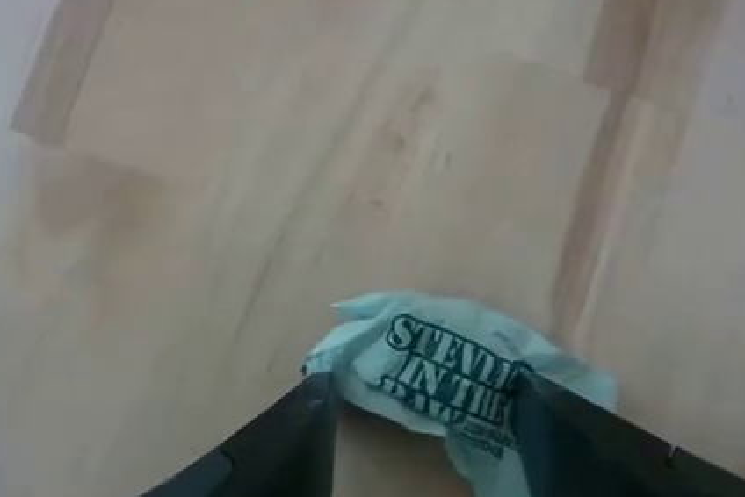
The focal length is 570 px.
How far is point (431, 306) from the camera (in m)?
0.102
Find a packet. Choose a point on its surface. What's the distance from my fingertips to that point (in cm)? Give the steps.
Where the fingertips would meet: pixel (430, 401), depth ≈ 11.0 cm
Packet: pixel (452, 374), depth ≈ 10.1 cm
Ahead = object depth - fingertip depth = 10.1 - 11.0 = -0.9 cm
Right of the fingertips ≈ 0.3 cm
Down from the fingertips ≈ -0.6 cm
Total distance = √(ahead² + right² + down²) = √((-0.9)² + 0.3² + (-0.6)²) = 1.1 cm
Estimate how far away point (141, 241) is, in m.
0.110
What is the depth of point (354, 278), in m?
0.109
